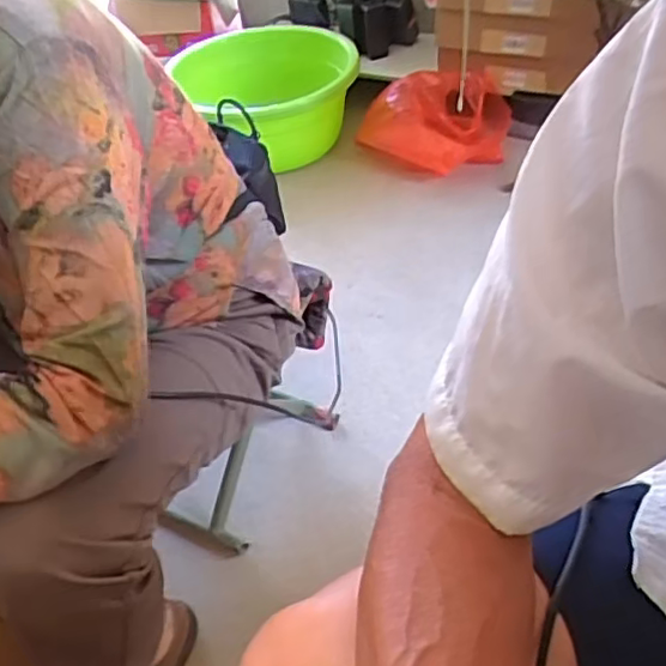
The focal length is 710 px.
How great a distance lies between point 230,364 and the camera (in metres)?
0.688

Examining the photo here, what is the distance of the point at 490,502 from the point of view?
349mm

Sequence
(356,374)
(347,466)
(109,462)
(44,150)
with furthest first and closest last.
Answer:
(356,374) → (347,466) → (109,462) → (44,150)

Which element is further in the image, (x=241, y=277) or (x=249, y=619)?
(x=249, y=619)

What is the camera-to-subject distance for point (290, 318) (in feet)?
2.556

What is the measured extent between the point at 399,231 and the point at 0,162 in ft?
3.197

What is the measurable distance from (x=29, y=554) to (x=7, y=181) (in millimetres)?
247

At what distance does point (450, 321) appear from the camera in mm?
1201

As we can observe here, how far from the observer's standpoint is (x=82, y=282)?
0.478 metres

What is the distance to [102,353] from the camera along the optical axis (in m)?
0.485

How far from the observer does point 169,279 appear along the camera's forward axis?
674mm

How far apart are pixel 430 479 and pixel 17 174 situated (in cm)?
32.6

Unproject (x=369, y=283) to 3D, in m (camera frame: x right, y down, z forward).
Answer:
(0.067, -0.091, 1.309)

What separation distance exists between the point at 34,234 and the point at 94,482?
179mm

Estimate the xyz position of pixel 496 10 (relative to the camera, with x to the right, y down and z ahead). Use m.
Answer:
(0.318, -0.628, 1.389)

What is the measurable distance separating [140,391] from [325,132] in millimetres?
1147

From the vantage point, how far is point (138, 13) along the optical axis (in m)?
1.925

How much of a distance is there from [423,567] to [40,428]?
10.76 inches

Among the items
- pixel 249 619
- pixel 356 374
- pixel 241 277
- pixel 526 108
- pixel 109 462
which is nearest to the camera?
pixel 109 462

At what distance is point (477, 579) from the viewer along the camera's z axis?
328 mm

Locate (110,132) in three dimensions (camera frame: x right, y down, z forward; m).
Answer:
(-0.154, -0.139, 0.495)

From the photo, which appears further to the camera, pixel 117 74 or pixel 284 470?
pixel 284 470

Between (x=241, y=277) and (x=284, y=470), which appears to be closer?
(x=241, y=277)
